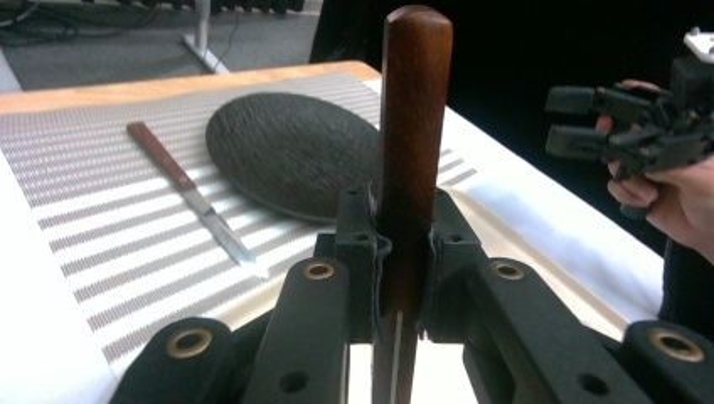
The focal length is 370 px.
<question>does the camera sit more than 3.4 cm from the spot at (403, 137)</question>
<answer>Yes</answer>
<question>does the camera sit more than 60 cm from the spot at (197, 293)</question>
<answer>No</answer>
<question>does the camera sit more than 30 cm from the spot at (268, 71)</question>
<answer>Yes</answer>
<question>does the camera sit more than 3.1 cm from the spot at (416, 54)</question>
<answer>Yes</answer>
